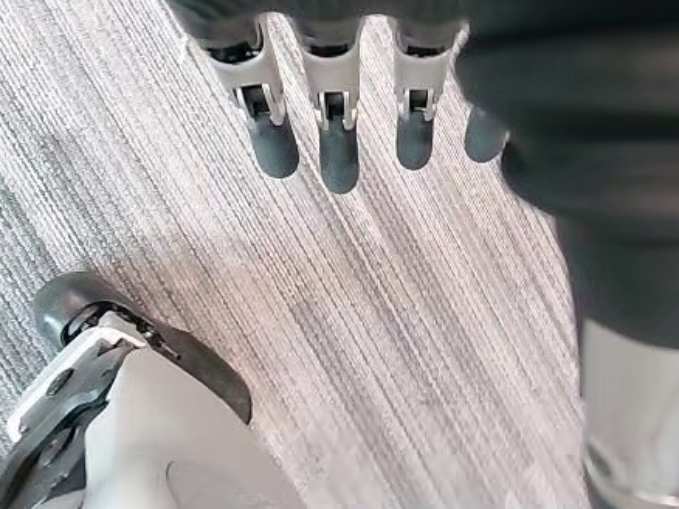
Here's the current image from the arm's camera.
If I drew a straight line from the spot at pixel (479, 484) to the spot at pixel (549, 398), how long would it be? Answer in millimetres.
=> 127 millimetres
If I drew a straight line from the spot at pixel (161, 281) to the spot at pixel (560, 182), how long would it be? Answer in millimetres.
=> 405 millimetres
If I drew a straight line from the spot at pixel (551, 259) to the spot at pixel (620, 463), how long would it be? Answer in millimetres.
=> 527 millimetres
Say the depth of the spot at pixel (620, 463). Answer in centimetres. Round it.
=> 7 centimetres
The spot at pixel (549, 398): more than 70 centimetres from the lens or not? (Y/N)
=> N
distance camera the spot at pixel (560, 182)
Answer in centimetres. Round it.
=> 6 centimetres
